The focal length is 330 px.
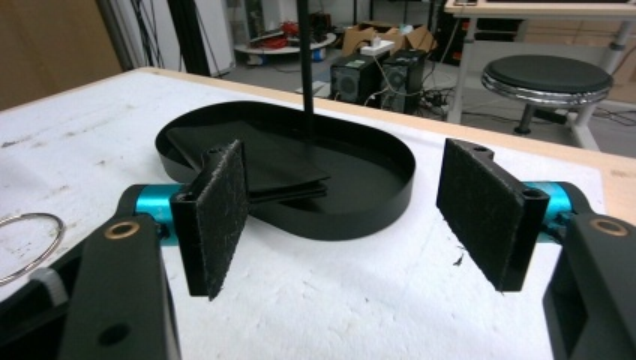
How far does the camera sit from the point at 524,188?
0.077m

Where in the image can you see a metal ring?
(30, 248)

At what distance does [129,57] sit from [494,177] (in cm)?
222.9

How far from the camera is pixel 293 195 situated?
275mm

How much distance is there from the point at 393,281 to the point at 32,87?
1999 millimetres

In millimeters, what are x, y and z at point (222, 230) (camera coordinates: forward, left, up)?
(87, 25, -14)

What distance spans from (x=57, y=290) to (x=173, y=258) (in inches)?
8.22

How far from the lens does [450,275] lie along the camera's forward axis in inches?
9.19

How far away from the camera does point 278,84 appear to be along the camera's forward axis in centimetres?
251.6

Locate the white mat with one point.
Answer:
(338, 300)

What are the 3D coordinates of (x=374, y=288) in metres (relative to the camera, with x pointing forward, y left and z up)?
(0.228, -0.039, -0.076)

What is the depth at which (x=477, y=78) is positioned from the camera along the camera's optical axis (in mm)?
1874

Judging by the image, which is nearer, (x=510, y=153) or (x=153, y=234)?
(x=153, y=234)

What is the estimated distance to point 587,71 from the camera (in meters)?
0.895

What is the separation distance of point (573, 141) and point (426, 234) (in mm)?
1759

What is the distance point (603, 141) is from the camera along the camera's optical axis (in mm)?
1581

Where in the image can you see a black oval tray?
[375, 206]

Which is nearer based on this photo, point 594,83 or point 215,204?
point 215,204

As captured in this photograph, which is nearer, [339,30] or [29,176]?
[29,176]

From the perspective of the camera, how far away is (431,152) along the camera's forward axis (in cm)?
37.0
